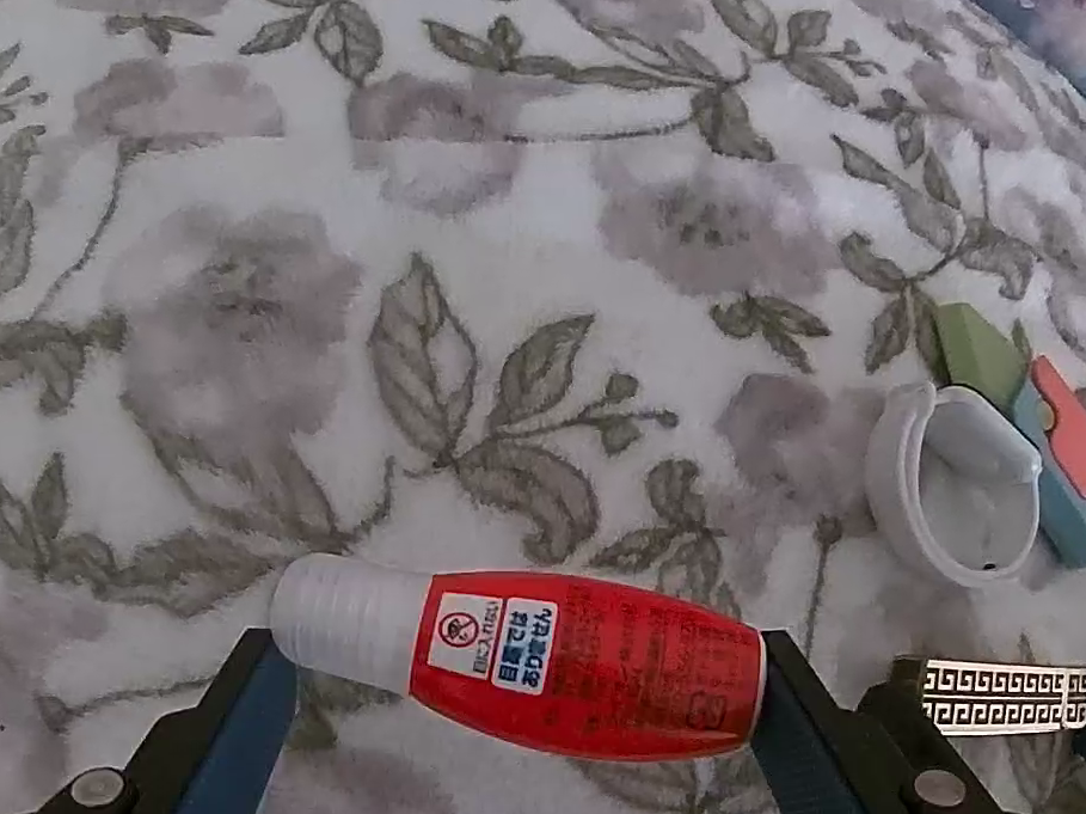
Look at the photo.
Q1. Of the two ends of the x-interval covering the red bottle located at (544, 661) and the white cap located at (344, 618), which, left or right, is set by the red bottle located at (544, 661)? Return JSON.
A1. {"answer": "right"}

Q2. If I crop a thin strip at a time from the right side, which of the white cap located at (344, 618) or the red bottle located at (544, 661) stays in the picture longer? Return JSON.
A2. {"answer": "the white cap"}

